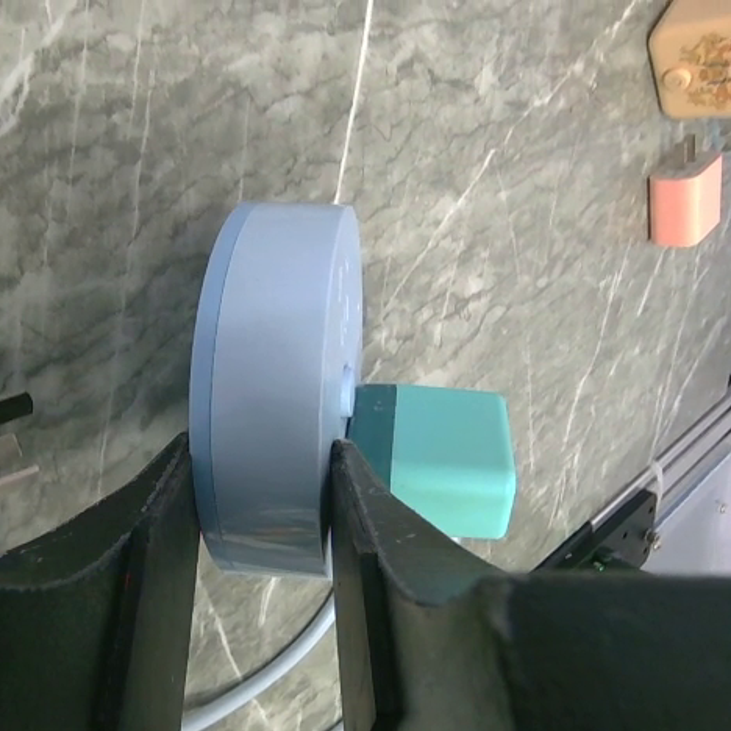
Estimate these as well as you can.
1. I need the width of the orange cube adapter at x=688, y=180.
Approx. 4.1 cm
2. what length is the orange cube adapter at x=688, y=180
Approx. 6.2 cm
